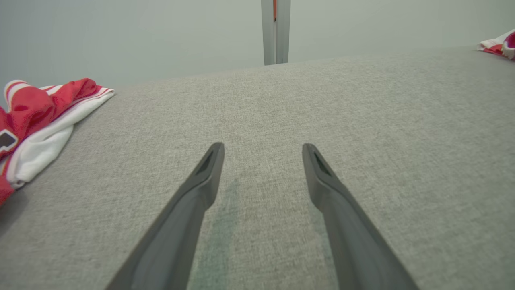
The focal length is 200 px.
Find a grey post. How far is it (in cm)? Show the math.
Position in the image: (275, 32)
Endpoints: (262, 32), (289, 32)
Size in pixels = 289 - 262 = 27 px
Physical size ≈ 7.6 cm
Depth = focal length * physical size / size in pixels = 200 * 7.6 / 27 = 56.3 cm
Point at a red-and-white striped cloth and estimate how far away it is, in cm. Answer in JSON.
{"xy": [38, 120], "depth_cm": 15.3}
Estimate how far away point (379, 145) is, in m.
0.135
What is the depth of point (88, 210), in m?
0.113
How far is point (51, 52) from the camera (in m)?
0.463
